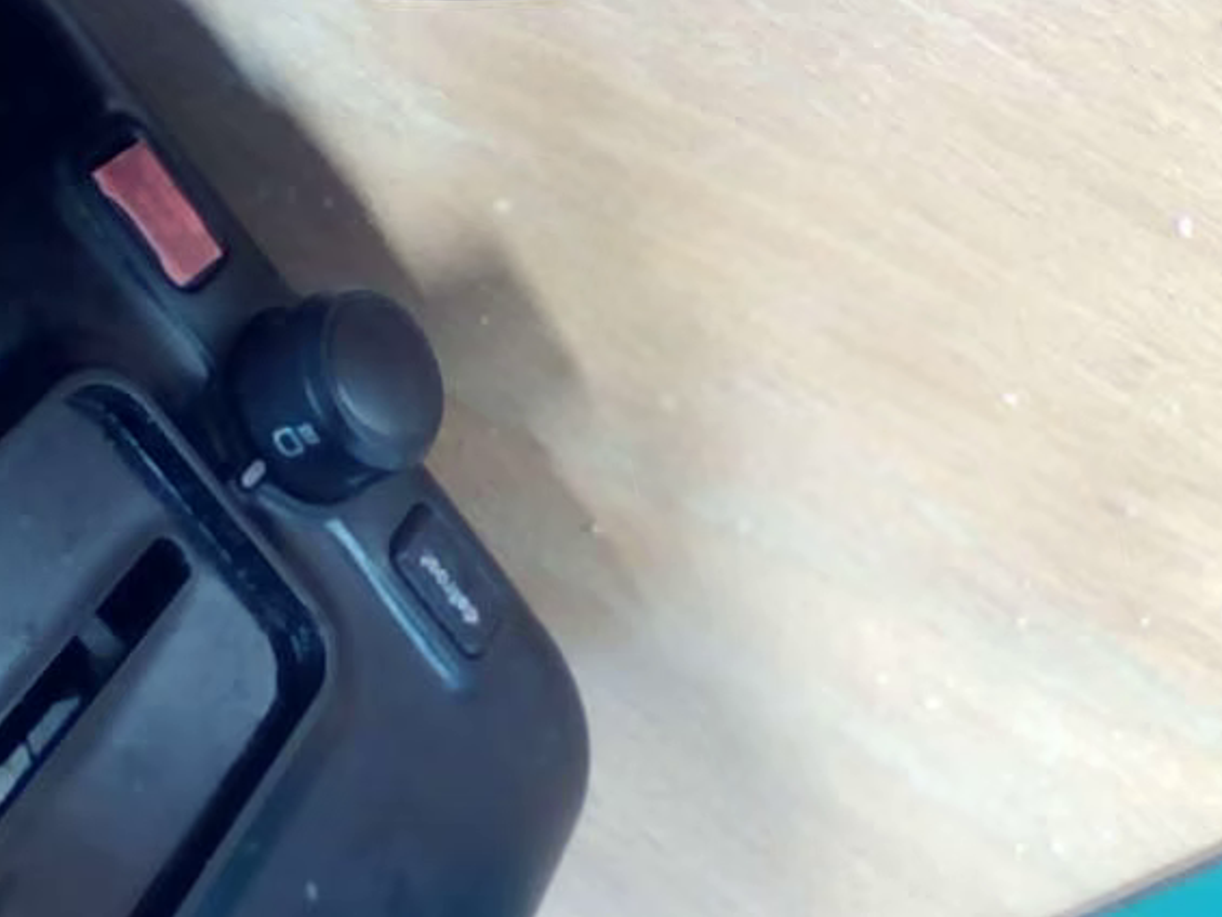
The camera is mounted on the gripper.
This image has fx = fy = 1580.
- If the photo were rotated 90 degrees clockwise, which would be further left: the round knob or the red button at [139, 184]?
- The round knob
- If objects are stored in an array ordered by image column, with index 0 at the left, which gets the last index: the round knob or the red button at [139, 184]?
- The round knob
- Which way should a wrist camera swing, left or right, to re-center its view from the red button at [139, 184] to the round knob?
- Right
